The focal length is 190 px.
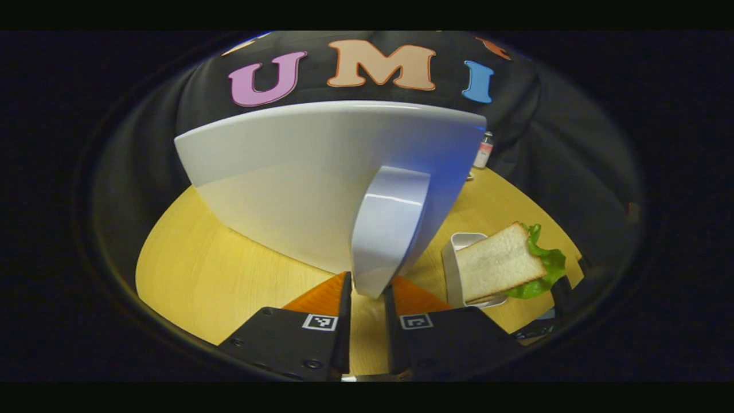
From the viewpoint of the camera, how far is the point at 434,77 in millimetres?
439

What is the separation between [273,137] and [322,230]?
0.296 feet

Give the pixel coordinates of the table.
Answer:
(195, 269)

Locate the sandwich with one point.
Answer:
(505,264)

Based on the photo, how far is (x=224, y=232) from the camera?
0.942ft

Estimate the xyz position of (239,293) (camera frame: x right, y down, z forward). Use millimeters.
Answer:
(-182, 137, 189)

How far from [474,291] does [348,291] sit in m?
0.16

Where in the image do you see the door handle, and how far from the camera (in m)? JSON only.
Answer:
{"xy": [387, 229], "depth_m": 0.072}

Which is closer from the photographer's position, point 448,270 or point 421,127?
point 421,127

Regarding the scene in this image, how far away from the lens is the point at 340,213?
0.12 meters

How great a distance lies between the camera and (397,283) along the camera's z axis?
0.392 feet

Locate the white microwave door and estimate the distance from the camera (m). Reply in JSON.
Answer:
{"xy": [298, 172], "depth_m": 0.108}

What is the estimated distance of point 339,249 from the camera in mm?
164

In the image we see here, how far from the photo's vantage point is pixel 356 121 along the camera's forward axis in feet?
0.24

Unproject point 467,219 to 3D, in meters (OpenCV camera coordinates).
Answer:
(0.211, 0.026, 0.344)

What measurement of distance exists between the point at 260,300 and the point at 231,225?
141 mm

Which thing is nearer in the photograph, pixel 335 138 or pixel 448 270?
pixel 335 138

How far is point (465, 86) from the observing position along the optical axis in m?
0.44

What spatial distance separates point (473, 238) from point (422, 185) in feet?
0.78

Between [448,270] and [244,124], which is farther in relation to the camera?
[448,270]

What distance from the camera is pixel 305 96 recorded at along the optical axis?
461 millimetres
